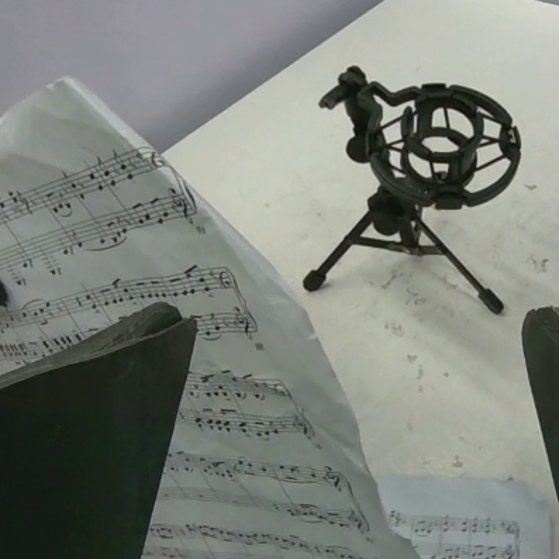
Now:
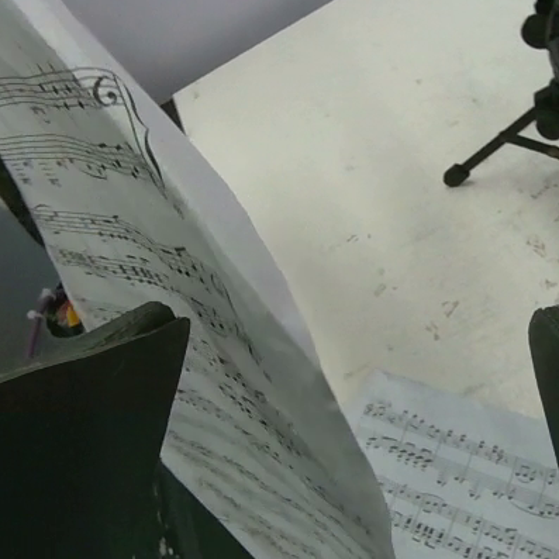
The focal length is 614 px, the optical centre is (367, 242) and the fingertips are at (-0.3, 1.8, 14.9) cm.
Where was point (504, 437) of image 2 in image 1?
[397, 498]
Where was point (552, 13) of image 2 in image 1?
[367, 134]
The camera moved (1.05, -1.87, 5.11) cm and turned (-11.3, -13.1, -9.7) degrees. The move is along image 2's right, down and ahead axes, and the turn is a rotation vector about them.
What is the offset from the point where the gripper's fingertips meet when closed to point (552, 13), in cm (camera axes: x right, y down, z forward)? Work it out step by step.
Match in image 1: (367, 134)
Lens distortion: small
Corrected for the turn = (367, 134) rotated by (11.3, 13.1, 9.7) degrees = (545, 12)
Parallax in x = 545 - 552 = -7 px, too small to triangulate
Depth: about 31.8 cm
Right of the camera: about 9.7 cm
Down from the camera: about -12.0 cm
Offset = (right, down, depth) - fingertips = (9.7, -12.0, 31.8) - (-0.3, 1.8, 14.9) = (10.0, -13.8, 16.9) cm
Between the fingers? no
